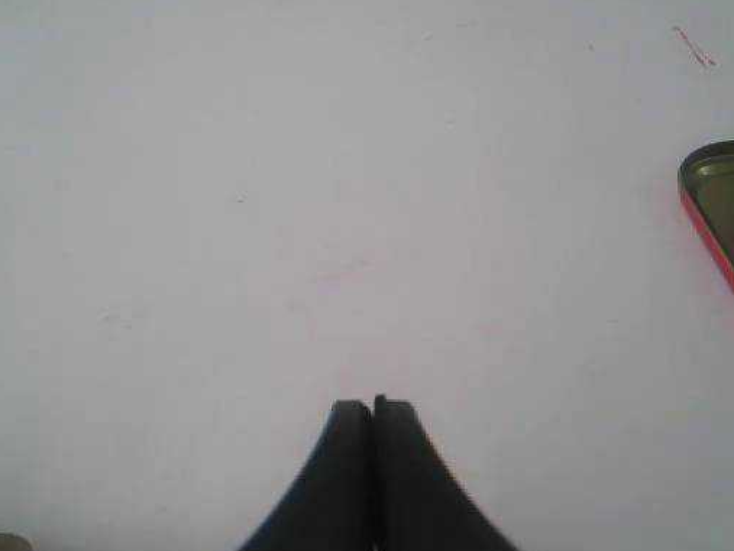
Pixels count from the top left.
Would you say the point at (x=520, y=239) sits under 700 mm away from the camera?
Yes
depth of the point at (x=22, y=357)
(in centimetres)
29.4 cm
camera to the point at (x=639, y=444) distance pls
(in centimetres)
25.7 cm
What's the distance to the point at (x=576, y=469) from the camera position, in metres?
0.251 m
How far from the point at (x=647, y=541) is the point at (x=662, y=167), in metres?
0.198 m
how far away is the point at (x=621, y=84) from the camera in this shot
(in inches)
16.2 in
